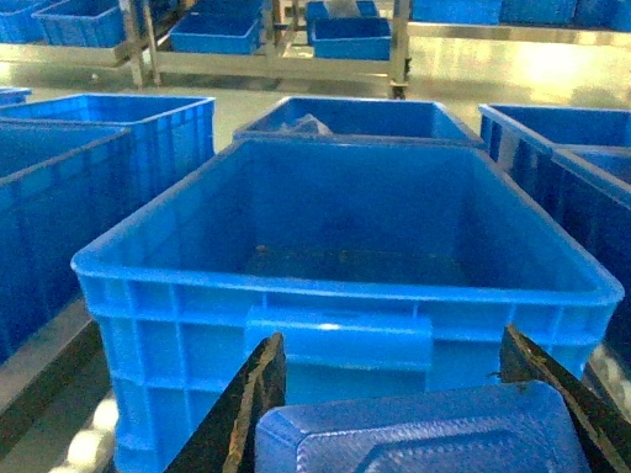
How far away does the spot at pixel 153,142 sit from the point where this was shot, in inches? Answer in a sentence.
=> The spot at pixel 153,142 has a depth from the camera of 32.7 in.
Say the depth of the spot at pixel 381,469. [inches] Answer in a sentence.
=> The camera sees the spot at pixel 381,469 at a depth of 2.4 in.
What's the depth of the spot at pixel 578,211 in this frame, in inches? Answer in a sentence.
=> The range from the camera to the spot at pixel 578,211 is 22.3 in.
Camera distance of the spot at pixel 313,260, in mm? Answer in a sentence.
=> The estimated depth of the spot at pixel 313,260 from the camera is 682 mm.
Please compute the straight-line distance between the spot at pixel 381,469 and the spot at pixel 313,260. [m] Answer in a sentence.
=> Measured point to point, the spot at pixel 381,469 and the spot at pixel 313,260 are 0.622 m apart.
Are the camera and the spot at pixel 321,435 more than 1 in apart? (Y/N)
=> Y
